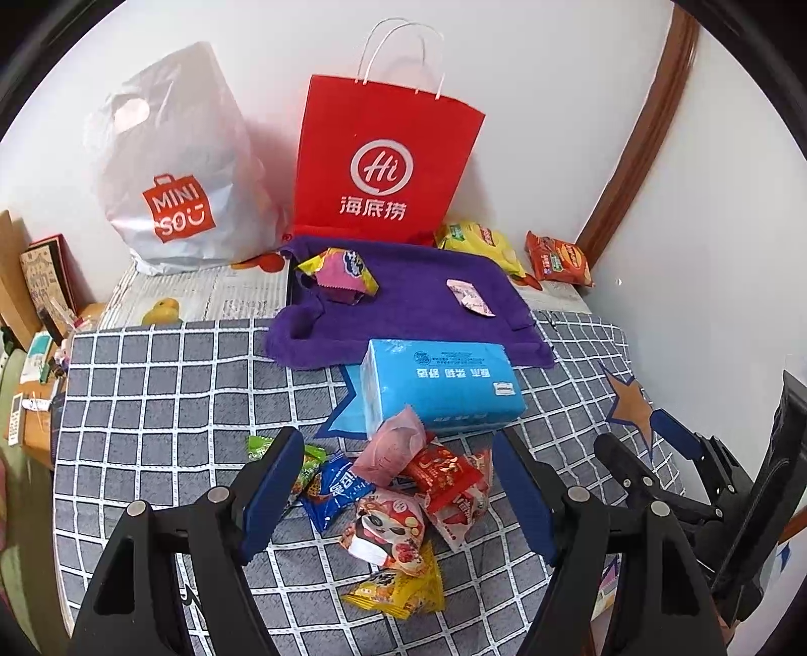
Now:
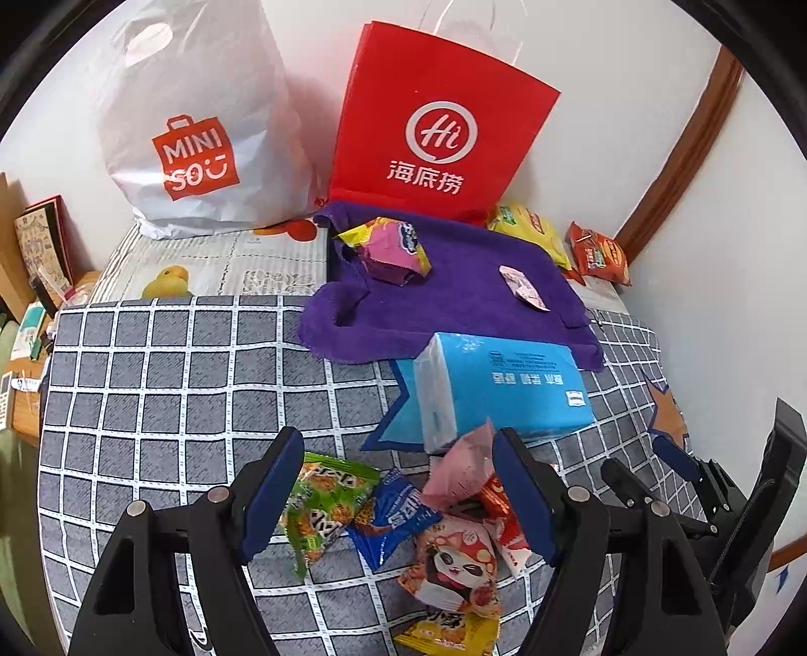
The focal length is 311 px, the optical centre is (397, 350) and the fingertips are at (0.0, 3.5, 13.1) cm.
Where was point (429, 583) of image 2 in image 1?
[359, 539]
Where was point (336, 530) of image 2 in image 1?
[291, 501]
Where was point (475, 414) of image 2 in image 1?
[399, 403]
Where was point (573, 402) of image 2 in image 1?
[501, 392]
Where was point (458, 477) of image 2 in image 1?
[383, 452]
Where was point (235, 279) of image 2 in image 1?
[217, 307]
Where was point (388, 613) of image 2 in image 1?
[334, 573]
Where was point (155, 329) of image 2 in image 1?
[153, 349]
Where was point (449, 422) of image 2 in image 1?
[378, 410]
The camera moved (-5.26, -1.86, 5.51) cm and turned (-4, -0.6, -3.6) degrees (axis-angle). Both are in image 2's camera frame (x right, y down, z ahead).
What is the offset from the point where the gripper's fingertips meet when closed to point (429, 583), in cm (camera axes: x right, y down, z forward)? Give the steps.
In image 1: (359, 539)
Lens distortion: too large to triangulate
Estimated depth ≈ 14.3 cm
Right of the camera ≈ 1.9 cm
Down from the camera ≈ 13.6 cm
From the fingertips = (right, down, depth) - fingertips = (1.9, 13.6, 14.3) - (0.0, 3.5, 13.1) = (1.9, 10.1, 1.2) cm
If I closed now, would that point be between the fingertips? no
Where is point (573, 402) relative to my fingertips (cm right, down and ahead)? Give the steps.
In image 1: (501, 392)
Lens distortion: too large to triangulate
Estimated depth ≈ 24.3 cm
Right of the camera ≈ 15.7 cm
Down from the camera ≈ 4.6 cm
From the fingertips = (right, down, depth) - fingertips = (15.7, 4.6, 24.3) - (0.0, 3.5, 13.1) = (15.7, 1.1, 11.2) cm
If I closed now, would that point be between the fingertips? no
